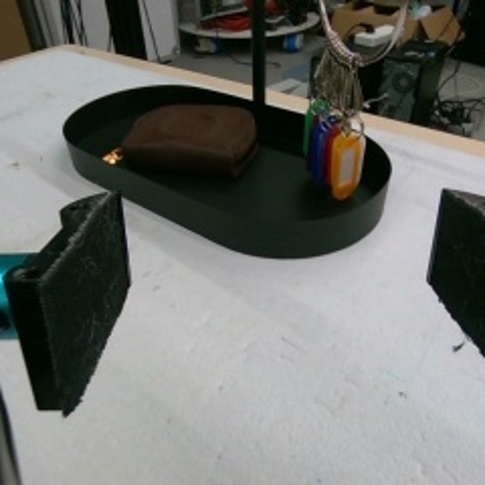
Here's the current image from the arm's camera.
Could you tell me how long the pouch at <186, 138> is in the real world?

Around 11cm

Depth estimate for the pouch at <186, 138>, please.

Around 36cm

